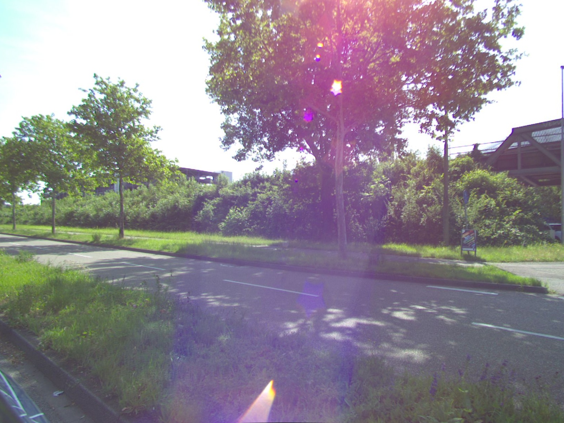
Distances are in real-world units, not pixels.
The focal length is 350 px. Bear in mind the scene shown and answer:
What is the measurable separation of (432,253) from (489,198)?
27.6 ft

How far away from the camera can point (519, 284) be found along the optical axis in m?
8.60

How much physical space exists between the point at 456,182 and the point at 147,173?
22.7 m

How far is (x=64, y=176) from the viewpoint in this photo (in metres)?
31.6

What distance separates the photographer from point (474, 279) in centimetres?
901

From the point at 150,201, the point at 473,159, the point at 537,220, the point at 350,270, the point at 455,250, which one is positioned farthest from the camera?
the point at 150,201

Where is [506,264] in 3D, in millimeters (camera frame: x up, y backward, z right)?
(-1921, -13068, 8407)

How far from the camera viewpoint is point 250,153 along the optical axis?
27.7m

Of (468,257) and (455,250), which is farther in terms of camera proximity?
(455,250)

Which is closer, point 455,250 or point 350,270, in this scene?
point 350,270

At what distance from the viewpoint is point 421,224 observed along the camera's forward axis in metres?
20.7

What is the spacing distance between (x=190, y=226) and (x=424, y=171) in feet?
79.9

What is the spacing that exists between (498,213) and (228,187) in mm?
27848

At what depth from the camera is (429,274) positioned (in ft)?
31.5

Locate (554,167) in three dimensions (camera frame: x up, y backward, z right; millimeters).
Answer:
(2958, -23981, 18761)

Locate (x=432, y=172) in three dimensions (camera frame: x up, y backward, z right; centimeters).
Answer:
(271, -2477, 1065)

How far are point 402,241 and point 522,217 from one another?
23.0 ft

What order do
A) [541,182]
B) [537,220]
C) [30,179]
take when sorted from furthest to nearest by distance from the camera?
1. [30,179]
2. [541,182]
3. [537,220]

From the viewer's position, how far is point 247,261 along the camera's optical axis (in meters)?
13.4

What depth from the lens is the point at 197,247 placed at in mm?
19096

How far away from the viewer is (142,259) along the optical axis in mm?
15510

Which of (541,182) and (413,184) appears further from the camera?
(541,182)

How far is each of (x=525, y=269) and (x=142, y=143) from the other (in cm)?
2113
